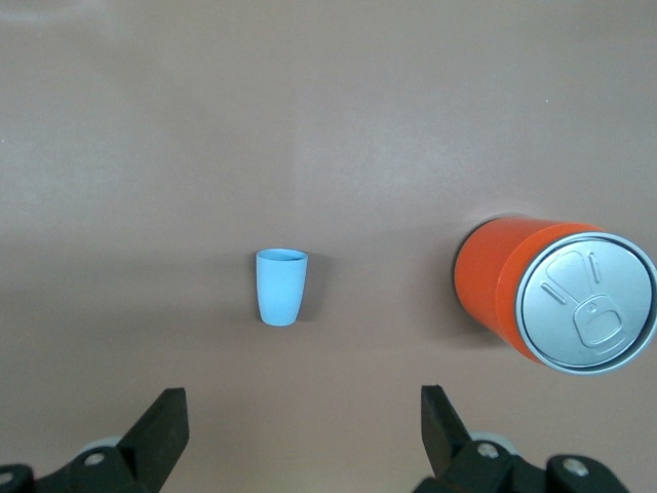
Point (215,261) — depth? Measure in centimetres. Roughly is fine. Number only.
63
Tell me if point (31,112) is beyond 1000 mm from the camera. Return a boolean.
False
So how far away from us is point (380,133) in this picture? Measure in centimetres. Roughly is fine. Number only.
60
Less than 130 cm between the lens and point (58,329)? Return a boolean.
True
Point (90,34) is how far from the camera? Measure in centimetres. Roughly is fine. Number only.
58
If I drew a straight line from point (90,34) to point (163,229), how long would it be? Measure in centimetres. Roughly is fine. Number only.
30
